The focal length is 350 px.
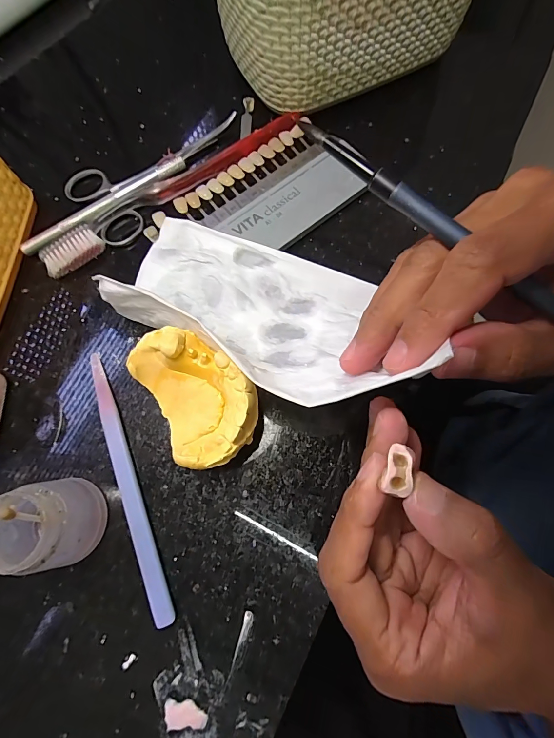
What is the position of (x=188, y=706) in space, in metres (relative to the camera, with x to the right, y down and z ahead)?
(-0.038, 0.146, 0.152)

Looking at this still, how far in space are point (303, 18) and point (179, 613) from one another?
30.6 centimetres

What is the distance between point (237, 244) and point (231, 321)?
4.9cm

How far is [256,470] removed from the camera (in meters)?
0.181

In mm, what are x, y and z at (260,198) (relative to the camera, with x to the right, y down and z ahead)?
(-10, -109, 224)

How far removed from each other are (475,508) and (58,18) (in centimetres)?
46.5

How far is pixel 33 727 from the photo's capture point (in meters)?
0.152

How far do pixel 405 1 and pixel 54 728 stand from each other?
1.323 feet

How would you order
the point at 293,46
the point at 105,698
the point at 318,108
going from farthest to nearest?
the point at 318,108, the point at 293,46, the point at 105,698

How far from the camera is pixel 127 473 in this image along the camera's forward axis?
181 mm

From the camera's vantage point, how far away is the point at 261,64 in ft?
0.714

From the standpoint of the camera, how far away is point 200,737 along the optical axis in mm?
149

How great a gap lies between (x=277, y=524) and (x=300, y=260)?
146 mm

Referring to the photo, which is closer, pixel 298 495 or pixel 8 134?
pixel 298 495

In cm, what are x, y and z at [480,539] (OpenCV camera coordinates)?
(6.5, 5.4, 11.2)

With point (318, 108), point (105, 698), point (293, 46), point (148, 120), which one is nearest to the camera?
point (105, 698)

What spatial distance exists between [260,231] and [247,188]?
0.116ft

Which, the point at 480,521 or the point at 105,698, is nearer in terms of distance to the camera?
the point at 480,521

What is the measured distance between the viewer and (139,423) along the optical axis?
0.627 ft

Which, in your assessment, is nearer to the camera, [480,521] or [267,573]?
[480,521]

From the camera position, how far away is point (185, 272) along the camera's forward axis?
20.5cm

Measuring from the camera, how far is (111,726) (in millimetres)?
151

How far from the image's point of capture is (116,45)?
0.400 meters
